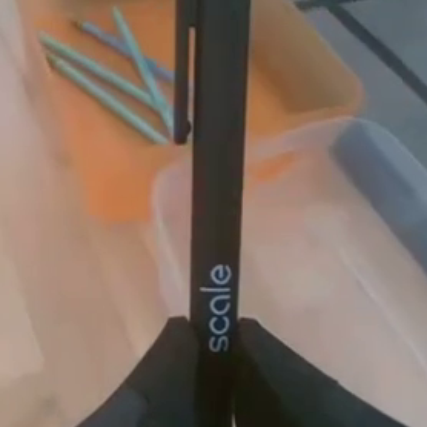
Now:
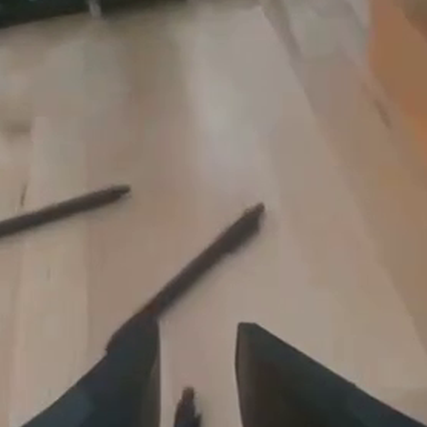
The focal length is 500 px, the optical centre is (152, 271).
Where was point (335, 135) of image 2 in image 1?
out of view
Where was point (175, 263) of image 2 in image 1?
out of view
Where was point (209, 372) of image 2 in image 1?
out of view
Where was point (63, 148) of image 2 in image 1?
out of view
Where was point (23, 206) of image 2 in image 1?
out of view
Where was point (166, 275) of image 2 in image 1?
out of view
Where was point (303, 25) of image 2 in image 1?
out of view
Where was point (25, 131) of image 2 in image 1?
out of view
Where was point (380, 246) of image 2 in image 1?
[5, 233]
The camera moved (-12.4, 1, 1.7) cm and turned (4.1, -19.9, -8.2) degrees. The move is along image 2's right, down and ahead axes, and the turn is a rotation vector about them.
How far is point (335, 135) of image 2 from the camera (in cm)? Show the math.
In image 1: out of view, so can't triangulate
Depth by eye ≈ 39.0 cm
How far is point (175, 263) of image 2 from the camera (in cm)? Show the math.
In image 1: out of view, so can't triangulate
Depth by eye ≈ 33.8 cm
